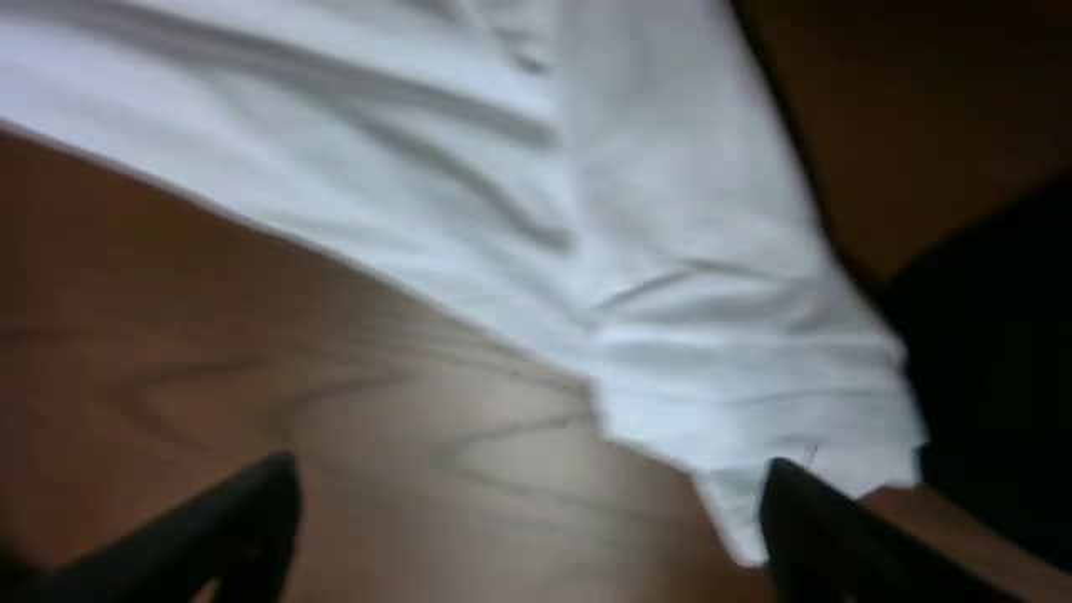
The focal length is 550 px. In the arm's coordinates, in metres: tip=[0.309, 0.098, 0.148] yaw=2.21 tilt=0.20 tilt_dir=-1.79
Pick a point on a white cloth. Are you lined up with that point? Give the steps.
White cloth: pixel (523, 151)
Where the gripper would land: (578, 282)
Gap right in the picture: about -0.025 m
Gap up in the picture: about 0.057 m
Picture right, in the arm's axes = (cos(yaw), sin(yaw)) = (cos(2.21), sin(2.21)) = (-0.597, 0.803)
Picture up, in the arm's axes = (-sin(yaw), cos(yaw)) = (-0.803, -0.597)
Move = gap right * picture right + gap up * picture up = -0.025 * (-0.597, 0.803) + 0.057 * (-0.803, -0.597) = (-0.031, -0.054) m
New position = tip + move = (0.309, 0.098) + (-0.031, -0.054) = (0.278, 0.044) m
Length of the move = sqrt((-0.031)^2 + (-0.054)^2) = 0.062 m
Lined up (within 0.02 m)? 0.062 >= 0.02, so no
